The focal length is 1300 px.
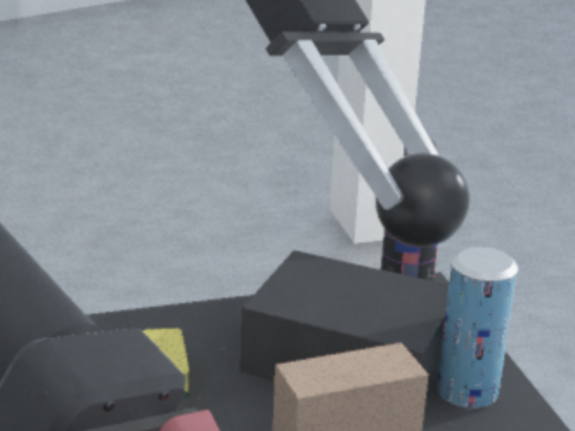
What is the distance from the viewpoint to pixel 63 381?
482 millimetres

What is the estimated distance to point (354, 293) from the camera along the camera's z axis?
1150 millimetres

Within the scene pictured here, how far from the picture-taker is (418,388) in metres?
0.996

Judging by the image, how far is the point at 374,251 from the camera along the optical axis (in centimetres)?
264.2

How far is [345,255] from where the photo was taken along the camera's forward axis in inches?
103.33

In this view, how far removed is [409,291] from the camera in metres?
1.156

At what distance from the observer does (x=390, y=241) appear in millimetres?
1245

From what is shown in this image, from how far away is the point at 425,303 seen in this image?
3.734 ft
